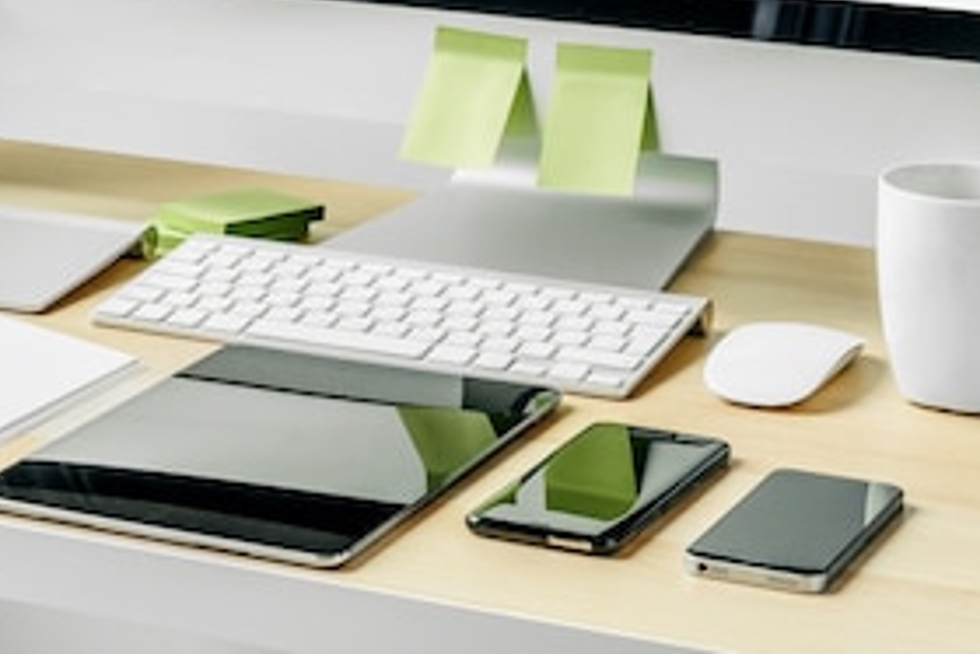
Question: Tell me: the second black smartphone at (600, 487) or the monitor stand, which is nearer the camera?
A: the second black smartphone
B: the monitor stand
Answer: A

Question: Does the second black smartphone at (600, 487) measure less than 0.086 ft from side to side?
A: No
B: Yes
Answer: A

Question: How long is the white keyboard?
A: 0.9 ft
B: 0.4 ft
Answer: A

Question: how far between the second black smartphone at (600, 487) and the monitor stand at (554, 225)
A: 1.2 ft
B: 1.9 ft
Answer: A

